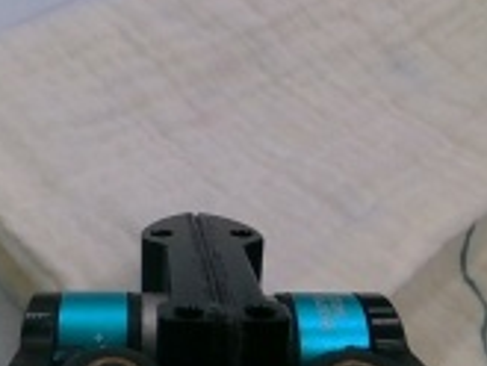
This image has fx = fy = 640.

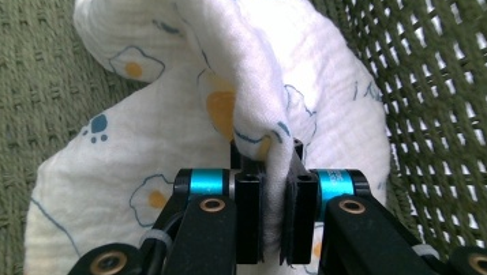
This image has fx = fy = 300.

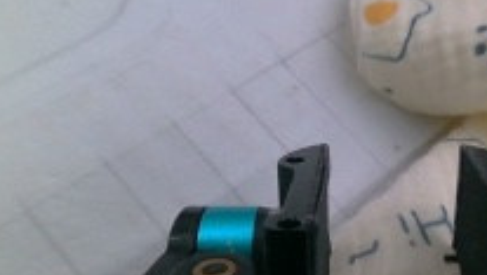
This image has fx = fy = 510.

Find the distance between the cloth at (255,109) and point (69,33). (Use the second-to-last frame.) approximately 14.8cm
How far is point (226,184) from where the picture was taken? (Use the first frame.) approximately 18.1cm
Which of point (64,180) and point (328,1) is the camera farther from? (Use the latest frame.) point (328,1)
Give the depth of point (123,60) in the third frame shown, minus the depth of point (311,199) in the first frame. -4.0cm
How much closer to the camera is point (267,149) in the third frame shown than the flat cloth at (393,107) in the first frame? 8.2cm
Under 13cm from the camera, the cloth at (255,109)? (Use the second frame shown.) yes
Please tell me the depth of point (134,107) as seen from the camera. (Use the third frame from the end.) approximately 19.0cm
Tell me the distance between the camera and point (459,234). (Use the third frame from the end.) approximately 19.3cm
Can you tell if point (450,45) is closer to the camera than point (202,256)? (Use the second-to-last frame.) no
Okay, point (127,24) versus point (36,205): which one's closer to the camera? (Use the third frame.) point (36,205)
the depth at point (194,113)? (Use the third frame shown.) approximately 14.2cm
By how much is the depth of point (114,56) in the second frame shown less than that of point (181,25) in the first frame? 6.1cm
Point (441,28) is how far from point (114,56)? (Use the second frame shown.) approximately 16.3cm
